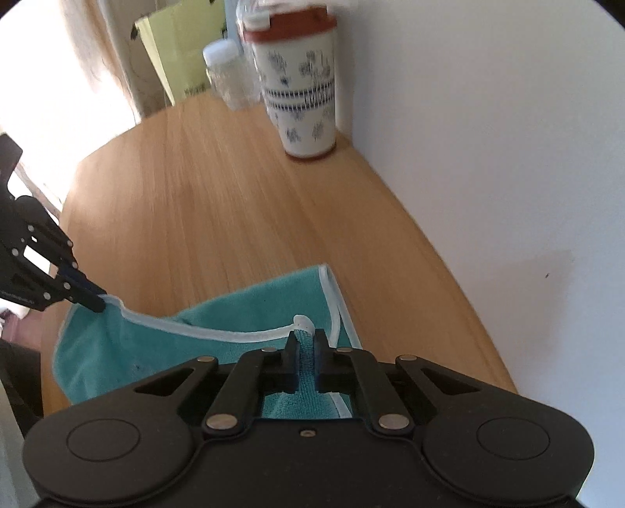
the point at (363, 41)-to-point at (75, 142) depth gap (m)	0.496
the point at (375, 152) camera range (m)	0.322
distance camera to the point at (275, 230) (m)	0.290
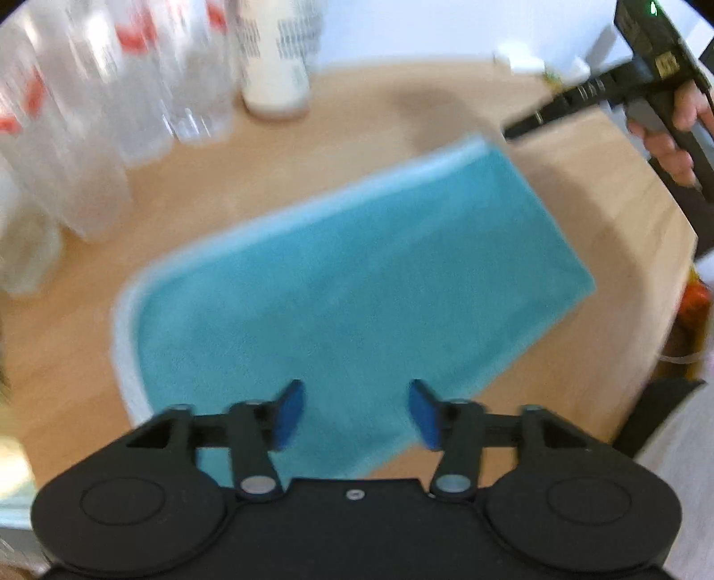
the point at (218, 93)-to-point at (599, 250) depth gap (m)	0.089
the point at (485, 238) camera range (m)	0.256
distance camera to the point at (364, 142) (m)	0.291
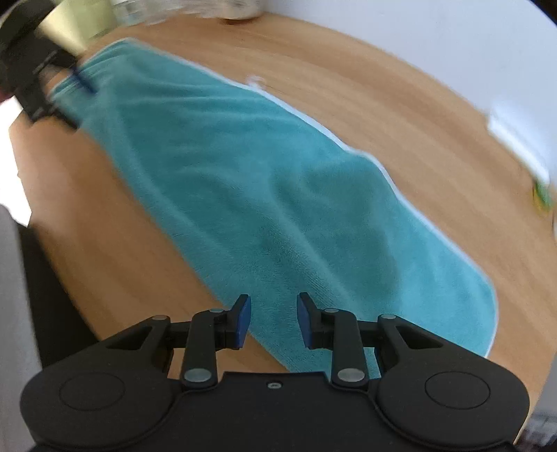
the point at (357, 148)-to-point at (204, 27) depth gap (m)	0.094
the point at (171, 252) camera range (m)	0.204
distance camera to the point at (289, 47) (m)	0.279
